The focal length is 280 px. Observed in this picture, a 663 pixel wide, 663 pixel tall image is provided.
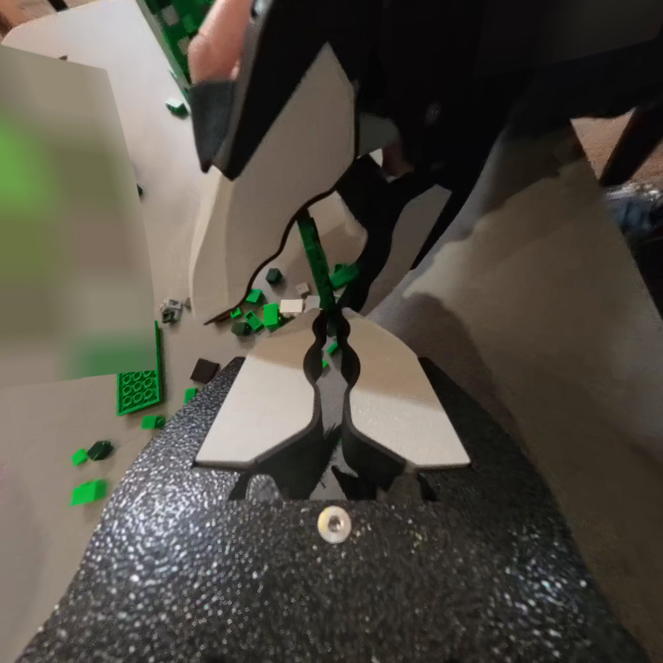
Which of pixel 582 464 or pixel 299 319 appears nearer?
pixel 299 319

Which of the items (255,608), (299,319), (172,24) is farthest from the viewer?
(172,24)

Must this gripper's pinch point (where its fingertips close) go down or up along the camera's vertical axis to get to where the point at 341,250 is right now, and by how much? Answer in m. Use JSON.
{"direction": "up", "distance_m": 0.053}

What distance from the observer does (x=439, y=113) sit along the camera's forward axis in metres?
0.09

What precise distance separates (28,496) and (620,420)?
365mm

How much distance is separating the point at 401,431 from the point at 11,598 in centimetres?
26.9

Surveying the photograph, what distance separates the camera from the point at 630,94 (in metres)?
0.19

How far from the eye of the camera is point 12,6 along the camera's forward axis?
2.10m

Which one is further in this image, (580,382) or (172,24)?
(172,24)

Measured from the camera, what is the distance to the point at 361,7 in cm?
6.6

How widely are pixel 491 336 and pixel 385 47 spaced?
0.15m

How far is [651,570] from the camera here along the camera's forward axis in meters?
0.12

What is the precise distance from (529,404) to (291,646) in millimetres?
165

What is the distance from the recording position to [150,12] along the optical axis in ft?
0.61

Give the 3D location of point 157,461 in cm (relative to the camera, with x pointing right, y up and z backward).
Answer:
(-3.9, -3.0, -6.3)

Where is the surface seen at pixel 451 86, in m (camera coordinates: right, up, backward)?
(0.038, 0.077, -0.087)

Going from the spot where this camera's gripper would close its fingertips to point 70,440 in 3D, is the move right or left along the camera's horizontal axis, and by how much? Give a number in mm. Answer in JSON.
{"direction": "left", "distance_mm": 185}

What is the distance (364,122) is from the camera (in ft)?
0.34

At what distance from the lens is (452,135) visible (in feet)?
0.33

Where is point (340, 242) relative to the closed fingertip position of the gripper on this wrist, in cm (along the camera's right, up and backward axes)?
(0.7, 5.9, -7.1)

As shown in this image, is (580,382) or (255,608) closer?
(255,608)

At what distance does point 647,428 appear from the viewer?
0.14 m

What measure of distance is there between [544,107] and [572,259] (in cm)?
11.2

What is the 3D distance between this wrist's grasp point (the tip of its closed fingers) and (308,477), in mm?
97

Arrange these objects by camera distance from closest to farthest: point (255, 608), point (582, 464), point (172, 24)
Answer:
point (255, 608) < point (582, 464) < point (172, 24)

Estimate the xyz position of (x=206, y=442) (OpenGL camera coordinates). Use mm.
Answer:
(-30, -27, -68)

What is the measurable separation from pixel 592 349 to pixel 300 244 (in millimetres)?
202
